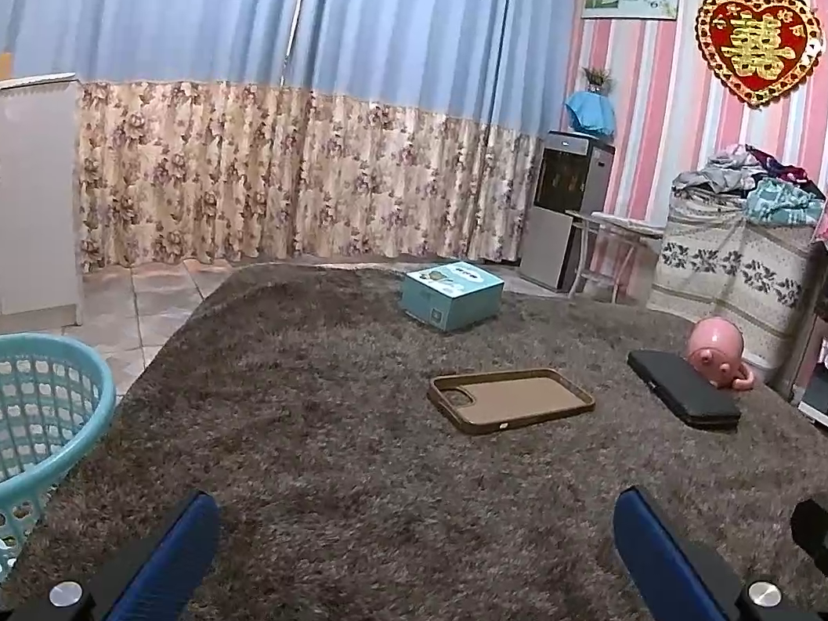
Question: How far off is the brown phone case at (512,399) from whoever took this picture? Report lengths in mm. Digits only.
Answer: 431

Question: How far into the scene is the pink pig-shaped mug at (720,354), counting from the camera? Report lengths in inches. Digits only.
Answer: 20.1

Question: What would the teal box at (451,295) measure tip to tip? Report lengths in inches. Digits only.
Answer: 5.1

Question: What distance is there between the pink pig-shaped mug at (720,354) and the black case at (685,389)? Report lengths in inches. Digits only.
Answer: 3.5

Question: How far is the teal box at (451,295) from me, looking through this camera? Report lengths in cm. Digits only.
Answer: 52.9

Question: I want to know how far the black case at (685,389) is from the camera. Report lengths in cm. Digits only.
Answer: 48.1

